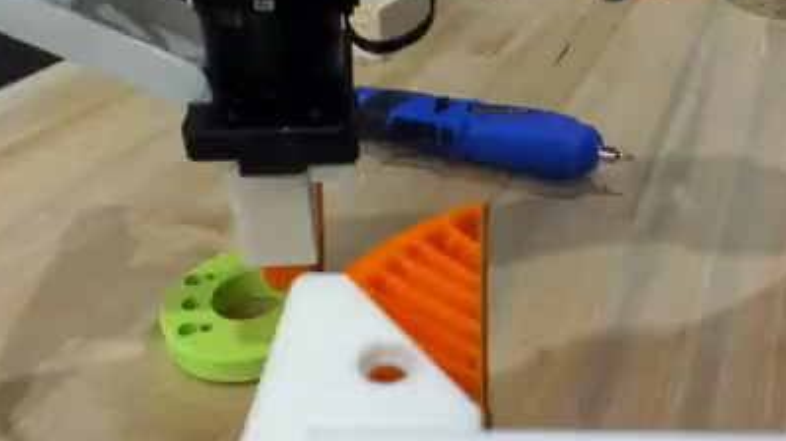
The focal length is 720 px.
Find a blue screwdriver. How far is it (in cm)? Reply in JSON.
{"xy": [526, 140], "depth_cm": 48.8}
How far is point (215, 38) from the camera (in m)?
0.275
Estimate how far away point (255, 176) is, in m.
0.288
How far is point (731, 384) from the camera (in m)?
0.359
